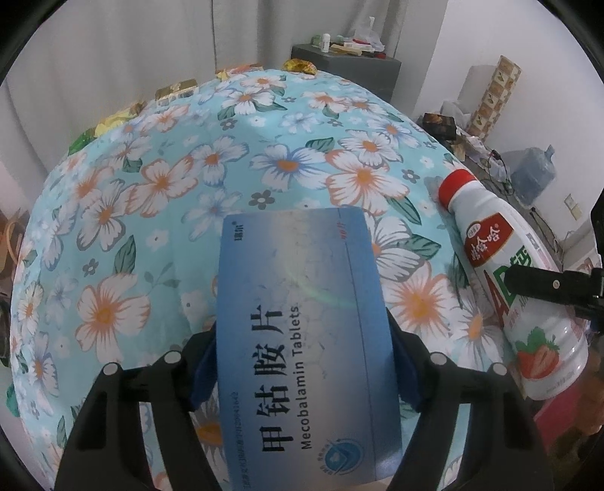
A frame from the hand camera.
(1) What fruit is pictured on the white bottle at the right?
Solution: The bottle has a picture of a red strawberry on it.
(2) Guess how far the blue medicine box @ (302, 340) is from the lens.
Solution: Approximately 8.3 cm.
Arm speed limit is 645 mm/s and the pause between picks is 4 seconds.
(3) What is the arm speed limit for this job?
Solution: 645 mm/s
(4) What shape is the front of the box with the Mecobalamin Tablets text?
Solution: The front of the box is a rectangle.
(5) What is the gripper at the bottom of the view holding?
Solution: It is holding a blue medicine box between its black fingers.
